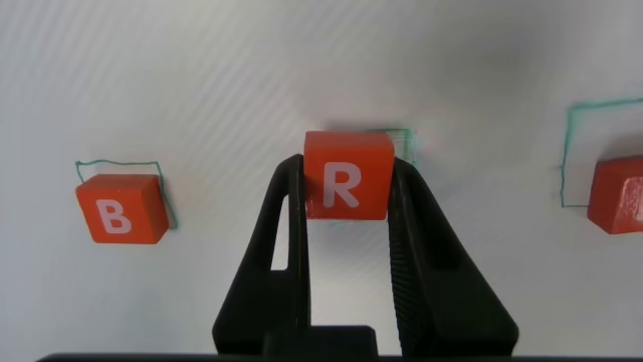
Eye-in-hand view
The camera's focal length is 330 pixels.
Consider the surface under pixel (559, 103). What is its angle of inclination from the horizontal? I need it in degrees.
0
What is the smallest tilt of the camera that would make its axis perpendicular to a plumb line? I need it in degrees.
65
